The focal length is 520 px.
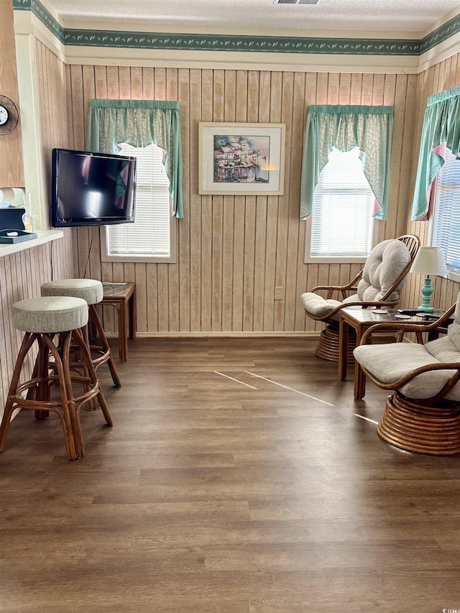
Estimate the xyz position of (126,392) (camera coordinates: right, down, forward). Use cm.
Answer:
(-76, 63, 377)

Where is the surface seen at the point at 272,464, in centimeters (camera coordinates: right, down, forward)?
(23, 85, 278)

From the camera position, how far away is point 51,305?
2838 mm

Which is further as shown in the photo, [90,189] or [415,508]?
[90,189]

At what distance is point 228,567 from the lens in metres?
2.00

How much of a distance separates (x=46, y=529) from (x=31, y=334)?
3.63 feet

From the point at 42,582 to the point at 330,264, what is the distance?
3984 millimetres

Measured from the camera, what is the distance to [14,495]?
8.10 ft

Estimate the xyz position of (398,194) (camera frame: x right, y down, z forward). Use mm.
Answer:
(1666, -1109, 5125)

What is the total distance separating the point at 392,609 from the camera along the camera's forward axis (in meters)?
1.81

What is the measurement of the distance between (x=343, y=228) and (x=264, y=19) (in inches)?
79.9

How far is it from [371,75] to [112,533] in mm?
4530

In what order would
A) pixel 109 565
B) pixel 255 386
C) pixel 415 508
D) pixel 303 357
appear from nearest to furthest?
pixel 109 565, pixel 415 508, pixel 255 386, pixel 303 357

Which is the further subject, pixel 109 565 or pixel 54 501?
pixel 54 501

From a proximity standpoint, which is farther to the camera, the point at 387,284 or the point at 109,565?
the point at 387,284

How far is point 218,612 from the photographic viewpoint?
5.87 feet

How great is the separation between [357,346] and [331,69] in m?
2.78

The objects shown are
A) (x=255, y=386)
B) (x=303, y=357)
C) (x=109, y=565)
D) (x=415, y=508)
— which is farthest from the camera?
(x=303, y=357)

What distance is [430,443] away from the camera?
2.90m

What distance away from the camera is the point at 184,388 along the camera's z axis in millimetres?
3871

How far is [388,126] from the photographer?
494 centimetres

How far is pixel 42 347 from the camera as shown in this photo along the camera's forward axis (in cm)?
308

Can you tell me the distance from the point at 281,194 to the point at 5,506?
366cm
